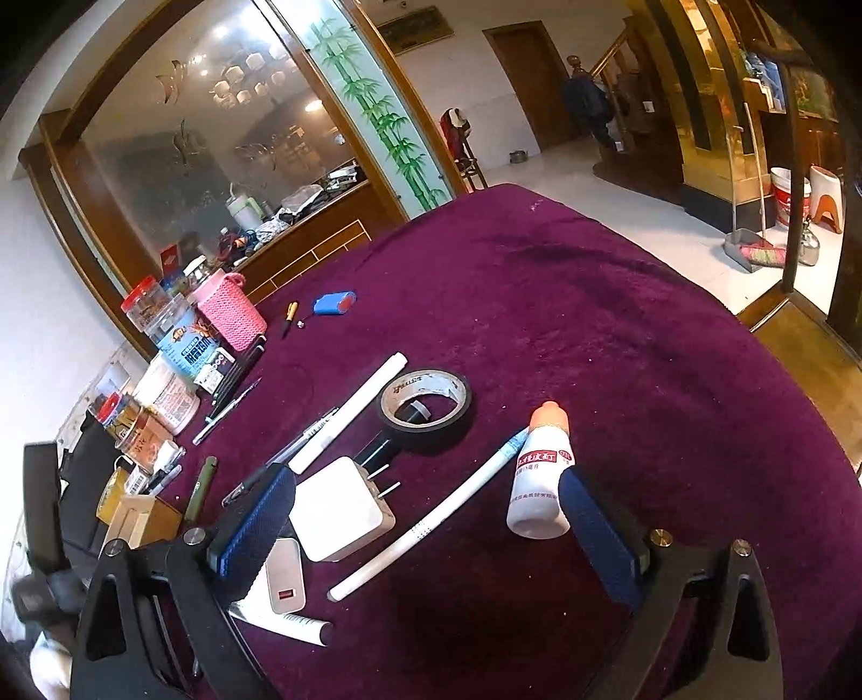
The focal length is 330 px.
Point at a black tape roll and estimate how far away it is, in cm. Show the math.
Location: (441, 433)
Endpoints: (377, 411), (471, 411)
Span in the image = 471 - 377 = 94 px
Physical span ~ 5.6 cm
Distance from the camera = focal length * physical span / span in the image = 330 * 5.6 / 94 = 19.7 cm
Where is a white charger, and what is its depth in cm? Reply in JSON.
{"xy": [339, 511], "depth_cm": 15.9}
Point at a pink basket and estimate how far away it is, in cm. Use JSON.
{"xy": [222, 300], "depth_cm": 46.6}
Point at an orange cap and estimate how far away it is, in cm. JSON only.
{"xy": [549, 414], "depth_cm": 15.5}
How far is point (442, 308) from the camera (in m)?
0.314
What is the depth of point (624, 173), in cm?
201.6
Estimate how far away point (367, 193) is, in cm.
104.4
